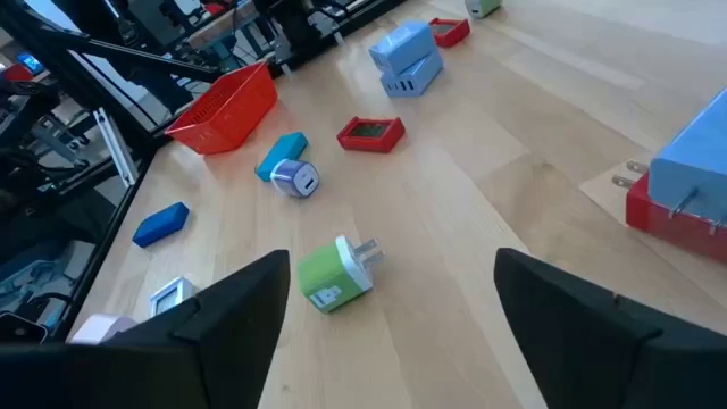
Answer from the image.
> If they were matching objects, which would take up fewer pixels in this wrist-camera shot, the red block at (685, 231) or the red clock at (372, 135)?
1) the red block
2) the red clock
2
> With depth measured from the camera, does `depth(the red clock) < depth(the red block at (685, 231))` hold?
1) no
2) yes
1
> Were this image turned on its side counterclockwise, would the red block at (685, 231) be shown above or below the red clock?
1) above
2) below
1
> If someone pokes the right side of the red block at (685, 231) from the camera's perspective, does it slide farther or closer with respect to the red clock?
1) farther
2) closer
2
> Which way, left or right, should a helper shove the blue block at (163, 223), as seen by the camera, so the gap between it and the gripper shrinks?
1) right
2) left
1
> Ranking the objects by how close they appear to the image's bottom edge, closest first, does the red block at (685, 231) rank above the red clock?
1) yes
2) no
1
